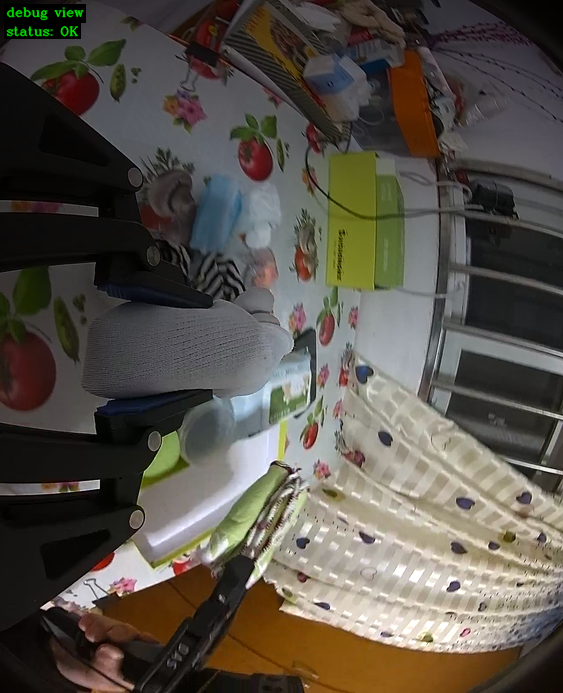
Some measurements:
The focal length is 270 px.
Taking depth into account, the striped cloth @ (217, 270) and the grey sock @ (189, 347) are 18.0 cm apart.
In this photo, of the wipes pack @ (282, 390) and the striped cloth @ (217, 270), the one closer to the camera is the striped cloth.
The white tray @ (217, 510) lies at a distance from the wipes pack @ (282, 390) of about 23.2 cm.
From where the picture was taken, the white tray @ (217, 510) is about 35.6 cm away.
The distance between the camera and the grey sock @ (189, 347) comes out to 8.4 cm.
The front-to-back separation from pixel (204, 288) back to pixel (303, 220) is 14.8 cm.
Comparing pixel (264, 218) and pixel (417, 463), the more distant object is pixel (417, 463).
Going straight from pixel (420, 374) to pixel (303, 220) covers 43.7 cm.
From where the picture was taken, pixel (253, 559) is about 14.5 cm away.
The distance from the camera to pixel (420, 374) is 56.0 cm.
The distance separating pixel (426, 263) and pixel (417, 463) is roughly 45.9 cm.
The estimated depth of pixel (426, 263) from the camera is 52.4 cm.
